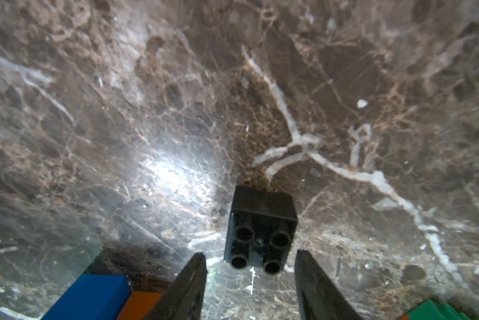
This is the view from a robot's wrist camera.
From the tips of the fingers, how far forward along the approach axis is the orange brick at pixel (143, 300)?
0.008 meters
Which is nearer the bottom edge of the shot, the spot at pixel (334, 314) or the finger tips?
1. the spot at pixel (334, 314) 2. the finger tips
1. the spot at pixel (334, 314)
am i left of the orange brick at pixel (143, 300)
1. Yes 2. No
2. No
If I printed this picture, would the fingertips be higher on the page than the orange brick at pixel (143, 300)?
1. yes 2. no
1. yes
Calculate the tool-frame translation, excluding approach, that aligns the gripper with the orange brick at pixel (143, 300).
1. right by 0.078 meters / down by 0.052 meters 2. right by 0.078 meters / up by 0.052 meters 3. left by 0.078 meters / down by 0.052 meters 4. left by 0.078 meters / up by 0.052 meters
3. left by 0.078 meters / down by 0.052 meters
